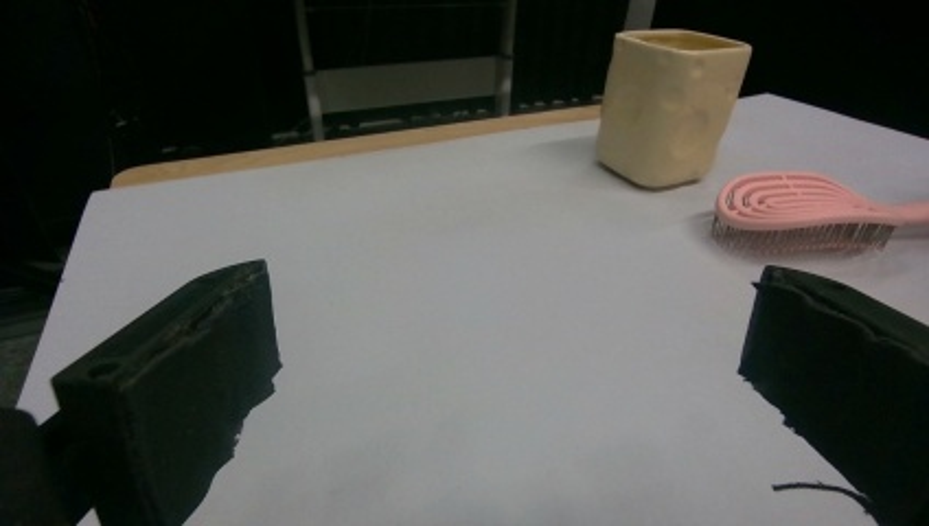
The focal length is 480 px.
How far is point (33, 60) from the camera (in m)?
1.088
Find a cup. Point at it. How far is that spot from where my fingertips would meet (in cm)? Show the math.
Where the fingertips would meet: pixel (504, 295), depth ≈ 11.4 cm
Cup: pixel (675, 75), depth ≈ 34.3 cm
Ahead = object depth - fingertip depth = 34.3 - 11.4 = 22.9 cm
Right of the fingertips ≈ 14.4 cm
Down from the fingertips ≈ -14.4 cm
Total distance = √(ahead² + right² + down²) = √(22.9² + 14.4² + (-14.4)²) = 30.6 cm
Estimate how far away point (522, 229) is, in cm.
34.6
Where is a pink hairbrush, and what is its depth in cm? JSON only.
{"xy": [787, 213], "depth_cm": 31.2}
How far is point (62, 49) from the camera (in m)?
1.100
